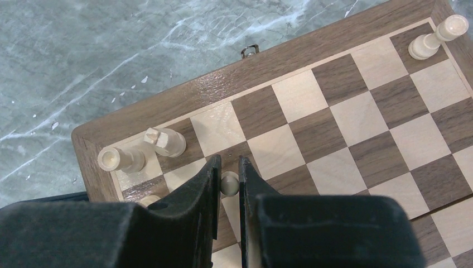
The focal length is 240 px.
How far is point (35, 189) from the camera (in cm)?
19.1
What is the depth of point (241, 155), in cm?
16.4
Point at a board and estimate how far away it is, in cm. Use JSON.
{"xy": [357, 117], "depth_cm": 16.5}
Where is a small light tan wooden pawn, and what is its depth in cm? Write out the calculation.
Position in the image: (228, 183)
Edge pixels: (229, 171), (229, 196)
Span in pixels = 196 − 171 = 25 px
Physical span ≈ 1.6 cm
Distance from the camera = focal length × physical span ÷ span in pixels = 240 × 1.6 ÷ 25 = 15.4 cm
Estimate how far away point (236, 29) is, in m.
0.20
